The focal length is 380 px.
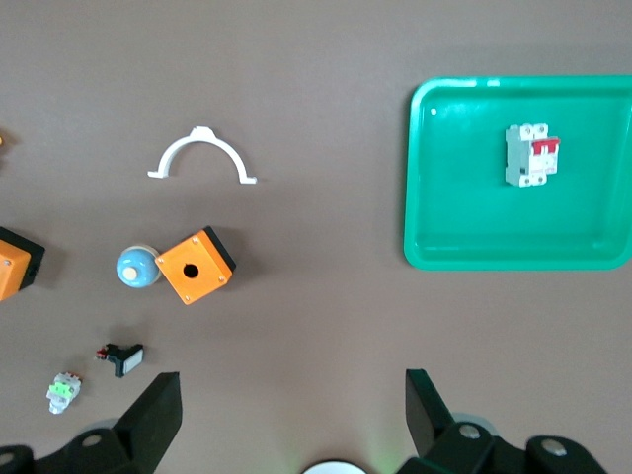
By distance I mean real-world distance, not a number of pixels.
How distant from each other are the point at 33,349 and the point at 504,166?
0.803m

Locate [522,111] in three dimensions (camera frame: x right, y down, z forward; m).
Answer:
(0.281, -0.176, 0.522)

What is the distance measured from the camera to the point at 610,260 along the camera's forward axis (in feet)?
1.805

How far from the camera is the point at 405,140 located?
1.759 feet

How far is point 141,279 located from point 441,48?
0.530 metres

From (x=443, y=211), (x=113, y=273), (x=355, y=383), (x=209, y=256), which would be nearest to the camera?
(x=209, y=256)

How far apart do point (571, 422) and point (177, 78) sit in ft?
2.747

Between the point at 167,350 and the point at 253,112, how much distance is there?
407 mm

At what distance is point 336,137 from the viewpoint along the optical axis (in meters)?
0.537

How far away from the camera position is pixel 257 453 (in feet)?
2.242

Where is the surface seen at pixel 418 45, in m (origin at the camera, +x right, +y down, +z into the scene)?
(0.132, -0.256, 0.504)

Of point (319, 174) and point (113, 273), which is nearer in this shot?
point (319, 174)

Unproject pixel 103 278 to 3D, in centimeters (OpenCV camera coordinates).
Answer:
(-34.0, 6.4, 59.9)

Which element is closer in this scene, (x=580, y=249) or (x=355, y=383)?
(x=580, y=249)

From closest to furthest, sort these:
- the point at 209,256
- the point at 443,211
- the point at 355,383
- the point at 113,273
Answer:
the point at 209,256 → the point at 443,211 → the point at 113,273 → the point at 355,383

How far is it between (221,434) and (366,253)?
0.417 m

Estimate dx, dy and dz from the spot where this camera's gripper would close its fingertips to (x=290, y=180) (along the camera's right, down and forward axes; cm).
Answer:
(-2.9, -14.4, 39.0)

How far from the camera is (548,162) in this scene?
0.480 m

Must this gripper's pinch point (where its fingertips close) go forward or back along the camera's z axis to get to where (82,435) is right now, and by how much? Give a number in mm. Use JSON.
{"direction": "back", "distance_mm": 59}

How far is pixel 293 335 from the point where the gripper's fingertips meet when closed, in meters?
0.467

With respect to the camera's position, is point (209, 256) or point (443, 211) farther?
point (443, 211)

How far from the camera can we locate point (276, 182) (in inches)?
21.83

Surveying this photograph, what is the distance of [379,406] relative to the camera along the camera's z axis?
652 millimetres

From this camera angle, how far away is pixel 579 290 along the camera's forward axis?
0.590m

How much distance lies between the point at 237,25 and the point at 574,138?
19.16 inches

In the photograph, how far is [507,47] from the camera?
502 mm

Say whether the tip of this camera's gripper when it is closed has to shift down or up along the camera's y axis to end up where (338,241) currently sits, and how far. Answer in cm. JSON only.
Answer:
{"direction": "up", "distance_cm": 5.5}
